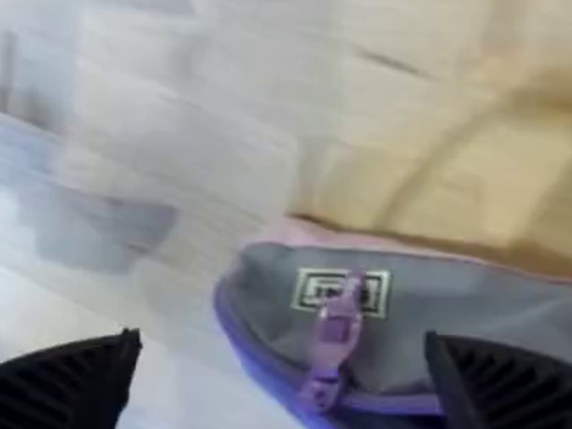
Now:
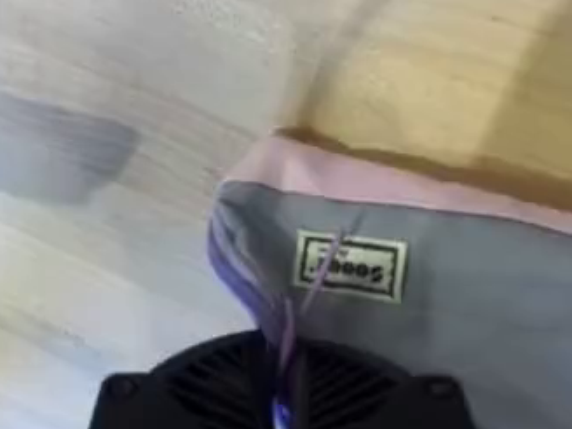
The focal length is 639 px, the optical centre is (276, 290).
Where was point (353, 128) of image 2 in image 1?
[347, 212]
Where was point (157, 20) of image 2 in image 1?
[197, 135]
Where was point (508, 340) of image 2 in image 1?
hidden
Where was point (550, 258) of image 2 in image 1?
[492, 308]
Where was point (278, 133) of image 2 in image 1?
[287, 215]
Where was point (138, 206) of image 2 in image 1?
[171, 279]
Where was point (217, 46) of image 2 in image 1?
[242, 154]
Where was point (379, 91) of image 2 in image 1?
[365, 189]
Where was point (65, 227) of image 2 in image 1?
[108, 297]
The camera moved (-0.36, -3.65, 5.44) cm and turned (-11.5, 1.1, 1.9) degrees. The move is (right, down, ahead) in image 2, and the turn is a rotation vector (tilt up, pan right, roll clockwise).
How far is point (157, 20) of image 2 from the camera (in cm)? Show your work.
In image 1: (197, 135)
Lens distortion: small
Without the rotation = (197, 135) rotated by (11.5, -1.1, -1.9) degrees = (170, -7)
Parallax in y = -7 - 20 = -27 px
Pixels from centre = -7 - 290 = -297 px
Depth = (focal length * move down - pixels from centre * move ahead) / parallax = (639 * (-3.65) - (-297) * 5.44) / (-27) = (-2332.35 - (-1615.68)) / (-27) = -716.67 / (-27) = 26.5 cm
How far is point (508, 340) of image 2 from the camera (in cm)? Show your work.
In image 1: hidden, so can't triangulate
Estimated depth ~ 21.1 cm
